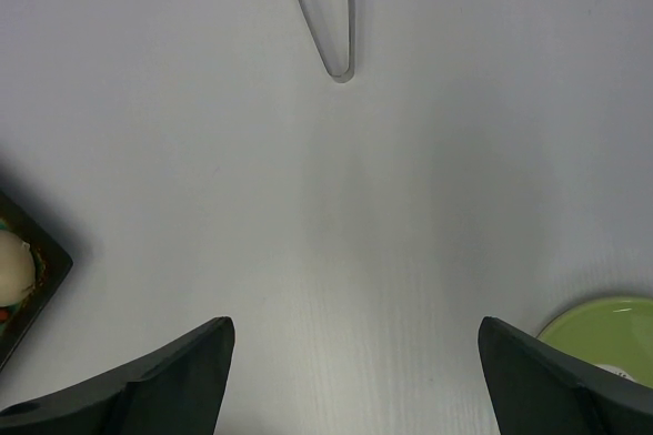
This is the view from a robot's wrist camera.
Q: Is the dark tray at <52, 261> less than 13 cm from the gripper's fingertips? Reply YES or NO.
A: NO
